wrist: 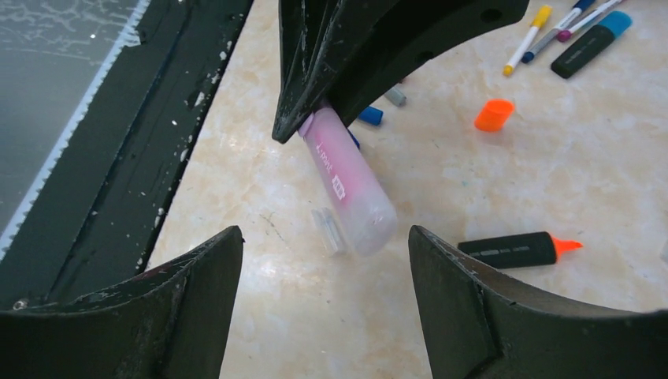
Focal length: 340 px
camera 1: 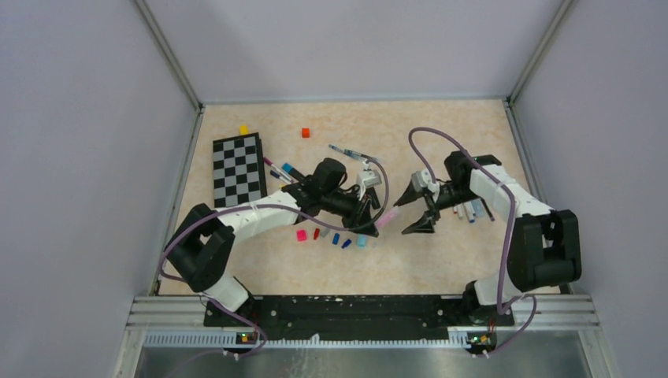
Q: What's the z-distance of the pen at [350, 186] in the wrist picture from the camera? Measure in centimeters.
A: It's roughly 13.2 cm from the lens.
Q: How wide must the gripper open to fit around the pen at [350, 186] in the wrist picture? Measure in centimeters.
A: Looks like 2.1 cm.
